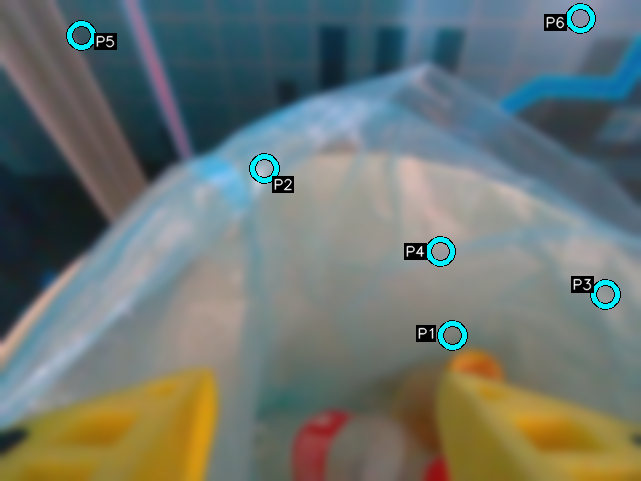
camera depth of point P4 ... 209 mm
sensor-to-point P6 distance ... 274 mm
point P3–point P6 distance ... 214 mm
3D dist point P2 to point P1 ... 144 mm
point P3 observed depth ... 164 mm
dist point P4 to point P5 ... 322 mm
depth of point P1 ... 231 mm
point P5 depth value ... 319 mm
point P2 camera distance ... 170 mm
